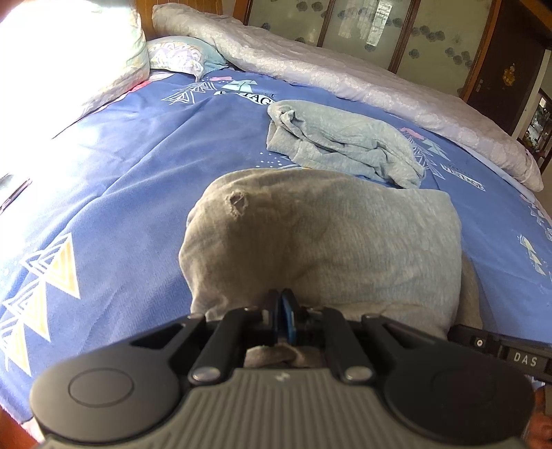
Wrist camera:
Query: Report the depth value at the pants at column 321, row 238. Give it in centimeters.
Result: 15.5 centimetres
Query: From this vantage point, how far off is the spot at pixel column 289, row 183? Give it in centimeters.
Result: 15.6 centimetres
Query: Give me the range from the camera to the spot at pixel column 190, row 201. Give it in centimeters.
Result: 26.5 centimetres
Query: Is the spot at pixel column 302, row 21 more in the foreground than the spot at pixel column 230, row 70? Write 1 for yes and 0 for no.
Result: 0
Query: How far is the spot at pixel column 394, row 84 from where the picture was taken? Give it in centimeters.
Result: 86.6 centimetres
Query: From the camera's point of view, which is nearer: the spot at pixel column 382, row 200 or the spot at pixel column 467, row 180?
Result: The spot at pixel column 382, row 200
